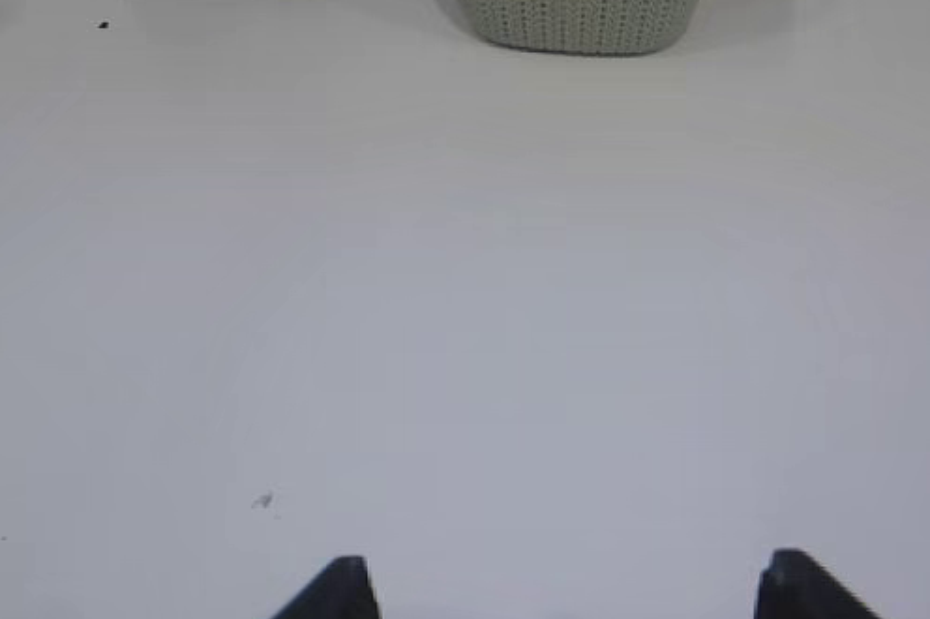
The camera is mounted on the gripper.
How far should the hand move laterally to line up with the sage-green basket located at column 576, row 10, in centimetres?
1.6 cm right, more or less.

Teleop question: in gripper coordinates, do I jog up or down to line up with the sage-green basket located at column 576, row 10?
Move the gripper up.

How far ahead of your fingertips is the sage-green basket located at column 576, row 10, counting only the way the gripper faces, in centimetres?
About 40.6 cm, forward only.

